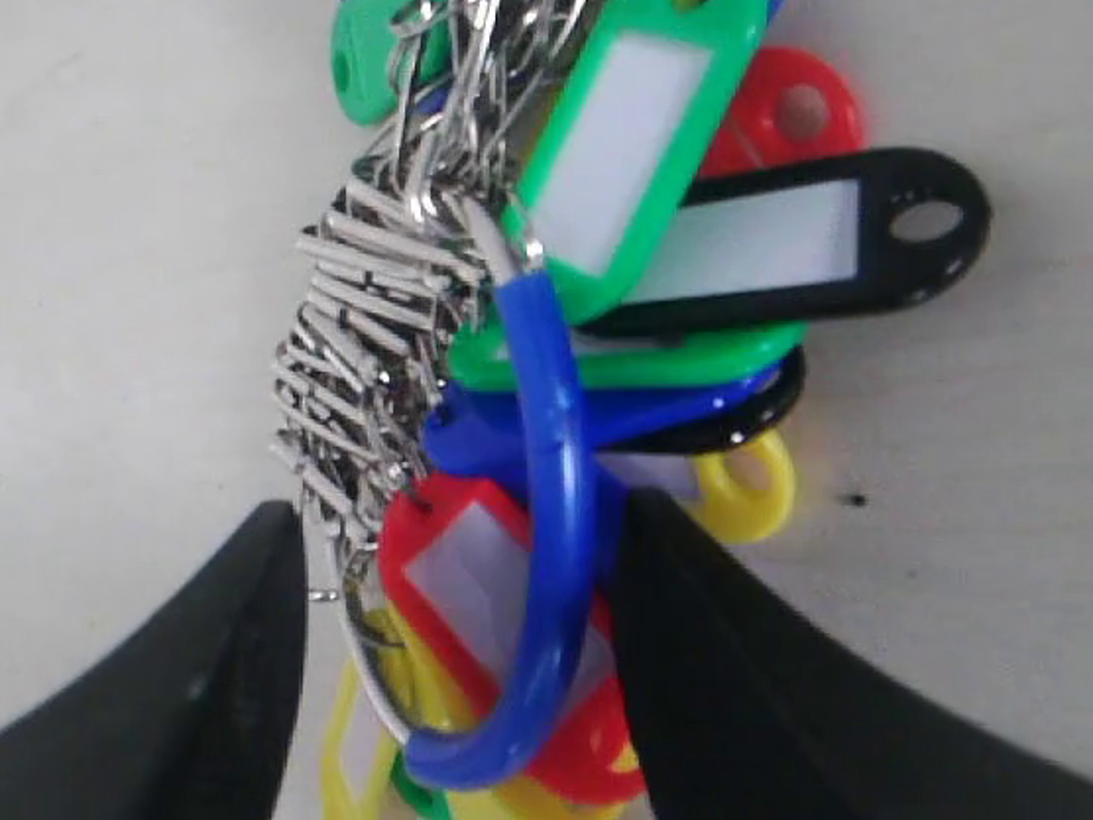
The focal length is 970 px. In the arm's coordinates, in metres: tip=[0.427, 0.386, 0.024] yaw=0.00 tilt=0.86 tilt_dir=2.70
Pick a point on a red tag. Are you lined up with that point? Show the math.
Red tag: at (484, 596)
Spot straight below the gripper: (469, 562)
Offset right in the picture ≈ 0.002 m
Offset up in the picture ≈ -0.004 m
Picture right, in the arm's axes = (cos(yaw), sin(yaw)) = (cos(0.00), sin(0.00)) = (1.000, 0.000)
Picture up, in the arm's axes = (-sin(yaw), cos(yaw)) = (0.000, 1.000)
Move = offset right × picture right + offset up × picture up = 0.002 × (1.000, 0.000) + (-0.004) × (0.000, 1.000) = (0.002, -0.004) m
Goal = tip + move = (0.427, 0.386) + (0.002, -0.004) = (0.429, 0.382) m
Length of the move = √(0.002² + (-0.004)²) = 0.004 m
Lined up (within 0.02 m)? 0.004 < 0.02, so yes
